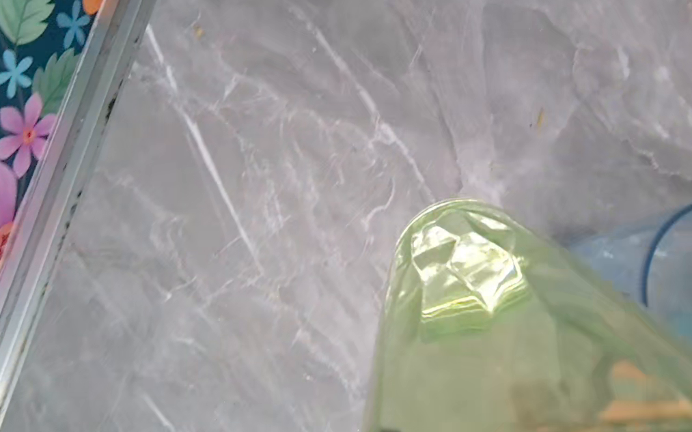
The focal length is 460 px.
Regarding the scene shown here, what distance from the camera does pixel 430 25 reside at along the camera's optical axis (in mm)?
359

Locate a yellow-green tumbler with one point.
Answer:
(520, 355)

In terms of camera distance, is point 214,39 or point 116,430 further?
point 214,39

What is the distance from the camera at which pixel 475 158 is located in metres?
0.347

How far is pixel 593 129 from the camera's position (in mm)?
345

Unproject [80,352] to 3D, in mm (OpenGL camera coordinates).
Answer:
(-190, -91, -344)

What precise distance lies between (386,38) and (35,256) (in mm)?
318

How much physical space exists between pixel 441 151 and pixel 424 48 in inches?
3.10

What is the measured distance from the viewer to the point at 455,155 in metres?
0.348

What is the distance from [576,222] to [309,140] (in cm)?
21.1

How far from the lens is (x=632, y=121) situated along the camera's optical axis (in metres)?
0.344

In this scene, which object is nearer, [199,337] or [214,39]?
[199,337]

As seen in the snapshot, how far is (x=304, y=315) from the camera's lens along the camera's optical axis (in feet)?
1.116

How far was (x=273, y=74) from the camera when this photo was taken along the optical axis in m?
0.361

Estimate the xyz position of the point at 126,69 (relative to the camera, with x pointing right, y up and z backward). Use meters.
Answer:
(-0.171, 0.109, -0.368)

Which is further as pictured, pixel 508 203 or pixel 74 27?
pixel 74 27

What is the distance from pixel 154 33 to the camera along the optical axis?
368 millimetres

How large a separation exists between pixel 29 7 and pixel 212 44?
13.9 cm
